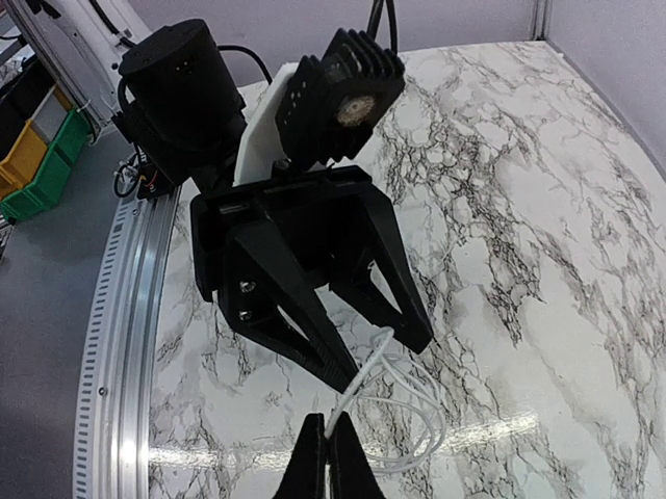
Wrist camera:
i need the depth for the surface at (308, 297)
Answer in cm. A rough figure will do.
14 centimeters.
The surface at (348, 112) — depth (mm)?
126 millimeters.
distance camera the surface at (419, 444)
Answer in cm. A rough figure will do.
27 centimeters.
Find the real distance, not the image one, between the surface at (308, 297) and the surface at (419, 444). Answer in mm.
214 millimeters.
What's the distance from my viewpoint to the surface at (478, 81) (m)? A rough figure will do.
0.51 meters.
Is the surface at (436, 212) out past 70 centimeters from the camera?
No.
